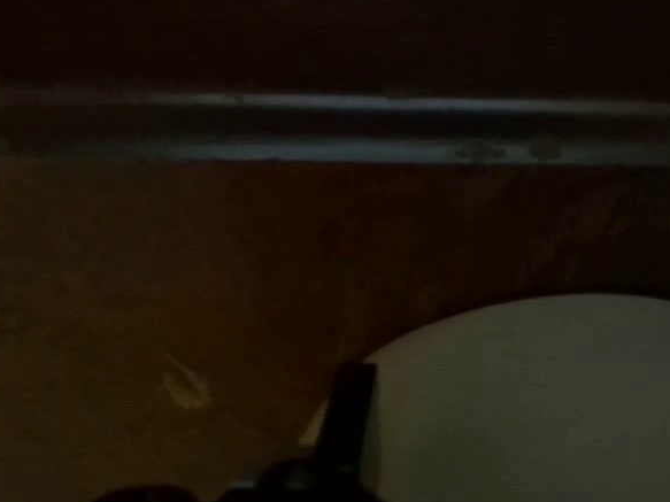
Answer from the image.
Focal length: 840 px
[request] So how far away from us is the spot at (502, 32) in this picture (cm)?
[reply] Around 18.5 cm
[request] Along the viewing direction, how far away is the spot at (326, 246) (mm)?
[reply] Around 185 mm
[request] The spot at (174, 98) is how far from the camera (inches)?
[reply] Around 6.6 in
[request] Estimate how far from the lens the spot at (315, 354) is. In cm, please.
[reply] Around 22.0 cm
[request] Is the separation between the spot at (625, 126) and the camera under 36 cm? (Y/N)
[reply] Y
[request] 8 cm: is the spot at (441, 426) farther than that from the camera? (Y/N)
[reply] Y
